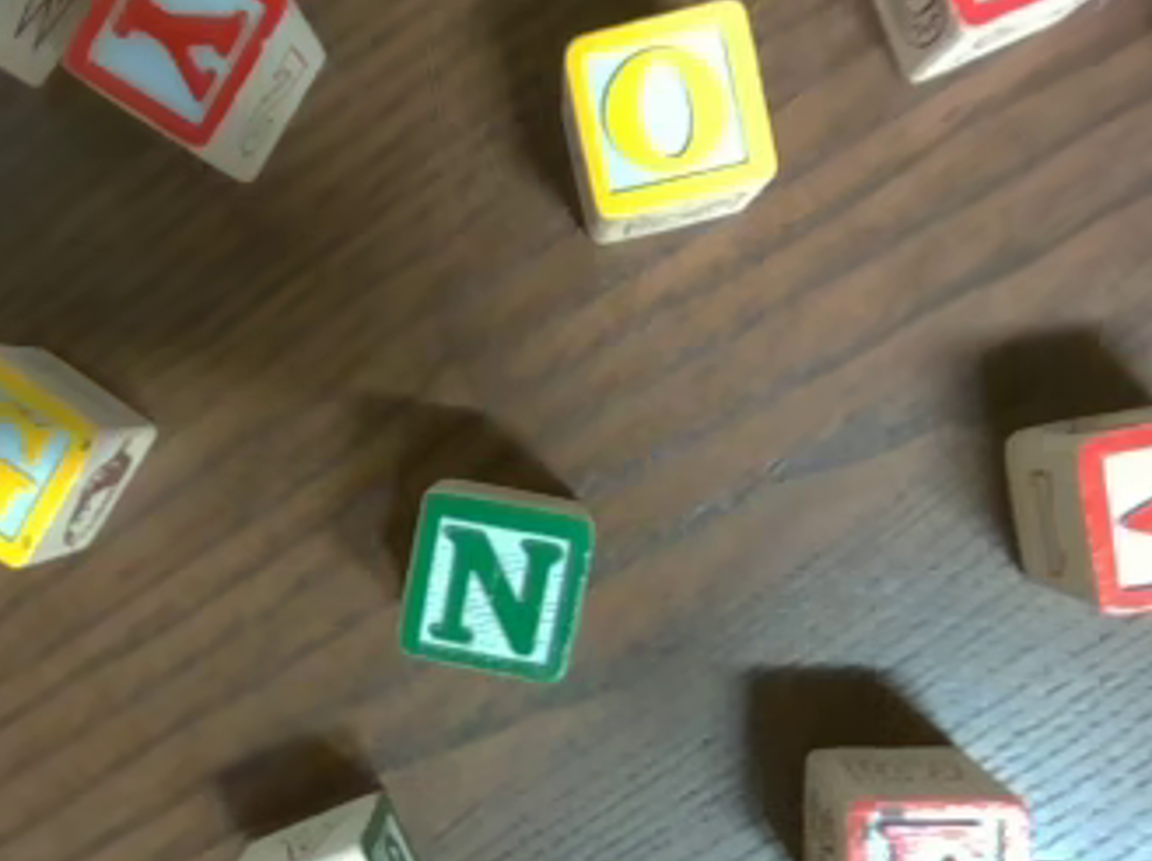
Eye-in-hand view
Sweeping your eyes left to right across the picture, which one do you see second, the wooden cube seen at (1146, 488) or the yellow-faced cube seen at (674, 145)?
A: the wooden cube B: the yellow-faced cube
A: the wooden cube
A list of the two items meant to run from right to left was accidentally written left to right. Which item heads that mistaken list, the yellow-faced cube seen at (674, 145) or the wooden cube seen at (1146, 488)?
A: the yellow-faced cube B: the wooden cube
A: the yellow-faced cube
